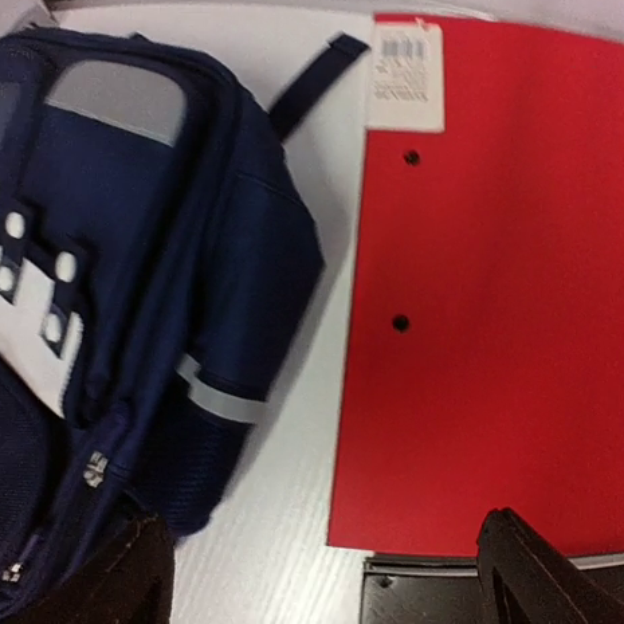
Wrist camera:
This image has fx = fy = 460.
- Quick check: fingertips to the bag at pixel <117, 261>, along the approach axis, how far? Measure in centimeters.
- 11.6 cm
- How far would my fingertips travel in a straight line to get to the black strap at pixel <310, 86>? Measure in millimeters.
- 248 mm
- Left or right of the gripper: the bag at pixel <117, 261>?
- left
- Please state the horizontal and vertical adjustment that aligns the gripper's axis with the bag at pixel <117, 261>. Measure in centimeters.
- left: 9.5 cm, up: 2.0 cm
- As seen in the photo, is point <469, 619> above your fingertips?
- no
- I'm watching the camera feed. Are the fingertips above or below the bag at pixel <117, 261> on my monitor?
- below
